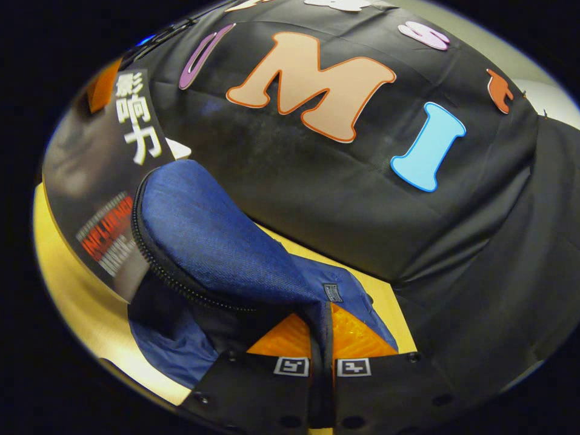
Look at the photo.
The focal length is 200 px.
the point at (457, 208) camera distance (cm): 43.5
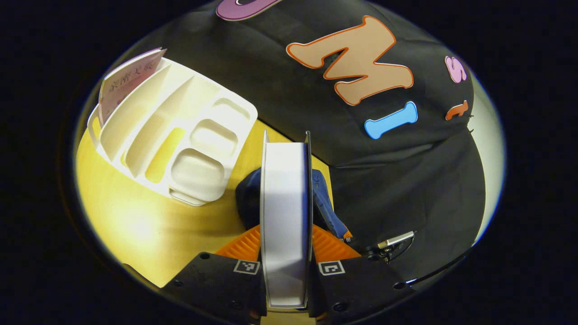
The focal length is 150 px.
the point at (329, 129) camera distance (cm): 54.4
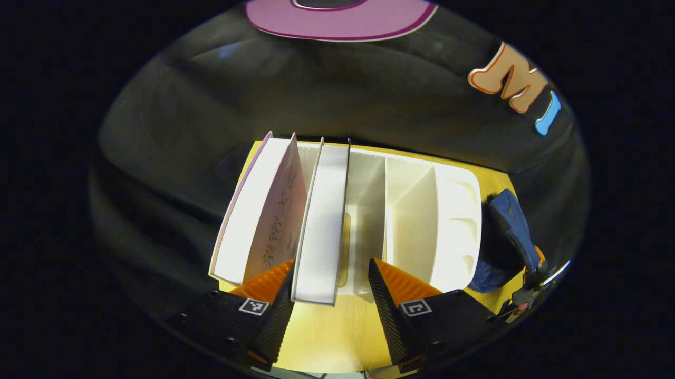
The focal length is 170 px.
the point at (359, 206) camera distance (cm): 36.4
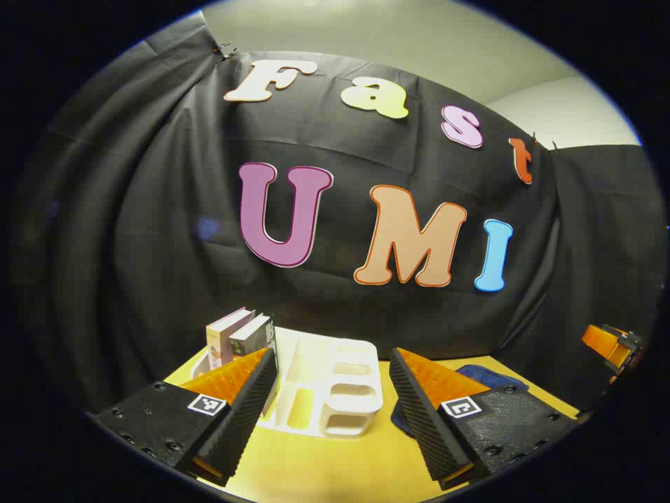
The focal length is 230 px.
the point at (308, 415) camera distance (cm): 36.7
